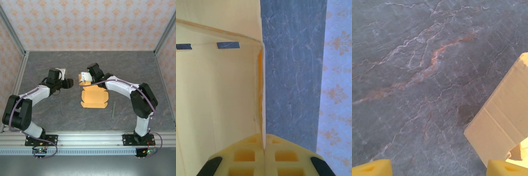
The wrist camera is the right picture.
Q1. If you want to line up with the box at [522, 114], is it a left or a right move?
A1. Right

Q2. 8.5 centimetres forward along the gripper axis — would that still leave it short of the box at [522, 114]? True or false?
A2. False

